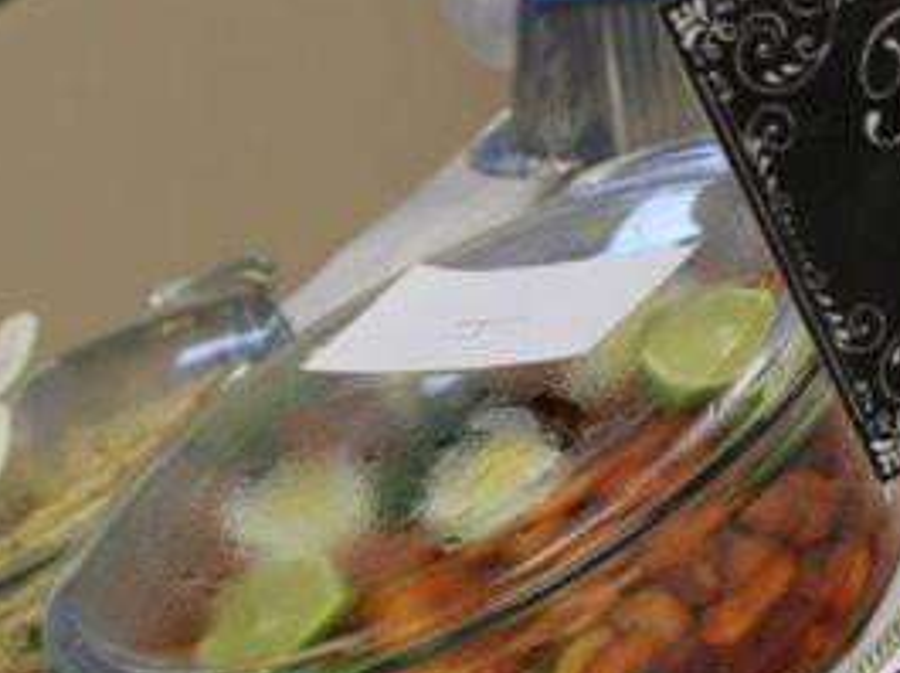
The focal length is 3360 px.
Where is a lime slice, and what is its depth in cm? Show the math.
Location: (276, 610)
Edge pixels: (195, 654), (344, 576)
Apparent span = √((344 - 195)² + (654 - 576)²) = 168 px
Real span ≈ 4.9 cm
Distance from the camera = focal length · real span / apparent span = 3360 · 4.9 / 168 = 98.0 cm
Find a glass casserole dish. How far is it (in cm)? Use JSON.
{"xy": [480, 552], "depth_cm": 96.9}
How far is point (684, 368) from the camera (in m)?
1.001
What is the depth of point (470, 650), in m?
0.961
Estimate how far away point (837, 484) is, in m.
1.021
